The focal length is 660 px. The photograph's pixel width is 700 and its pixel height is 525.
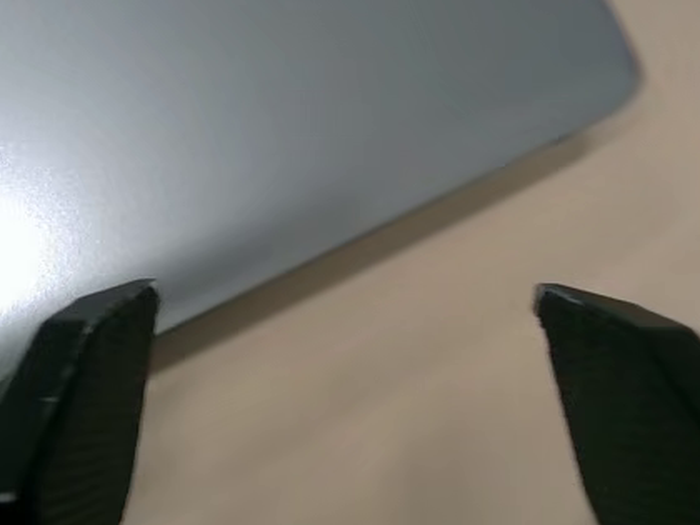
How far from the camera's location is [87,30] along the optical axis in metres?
0.125

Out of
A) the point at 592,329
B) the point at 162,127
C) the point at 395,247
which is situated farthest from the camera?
the point at 395,247

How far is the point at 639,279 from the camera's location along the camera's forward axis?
7.89 inches

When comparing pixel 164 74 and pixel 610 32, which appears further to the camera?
pixel 610 32

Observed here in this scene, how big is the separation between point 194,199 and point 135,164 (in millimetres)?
13

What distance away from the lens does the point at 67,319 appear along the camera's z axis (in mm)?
83

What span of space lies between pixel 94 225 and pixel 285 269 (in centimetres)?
3.9

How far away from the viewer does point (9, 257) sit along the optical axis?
0.110m

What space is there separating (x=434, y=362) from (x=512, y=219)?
0.054m

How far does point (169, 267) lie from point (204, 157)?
0.024 meters

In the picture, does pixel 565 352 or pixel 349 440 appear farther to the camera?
pixel 349 440

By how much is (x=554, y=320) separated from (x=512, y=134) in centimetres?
7.6

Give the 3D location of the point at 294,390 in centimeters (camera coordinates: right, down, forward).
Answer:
(-1.3, 2.9, 14.7)

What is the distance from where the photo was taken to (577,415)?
95mm

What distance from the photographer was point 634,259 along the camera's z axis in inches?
8.02

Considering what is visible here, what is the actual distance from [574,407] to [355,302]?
7.3cm

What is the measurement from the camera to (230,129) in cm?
13.3

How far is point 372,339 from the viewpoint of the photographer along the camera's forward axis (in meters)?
0.159

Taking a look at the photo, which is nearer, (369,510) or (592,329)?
(592,329)

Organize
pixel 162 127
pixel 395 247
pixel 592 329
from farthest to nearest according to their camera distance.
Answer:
pixel 395 247, pixel 162 127, pixel 592 329

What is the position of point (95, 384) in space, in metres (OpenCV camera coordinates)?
(-0.029, 0.014, 0.073)

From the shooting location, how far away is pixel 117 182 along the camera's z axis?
12.1 centimetres

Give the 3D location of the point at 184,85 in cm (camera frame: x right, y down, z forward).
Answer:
(-3.4, -3.7, 13.1)
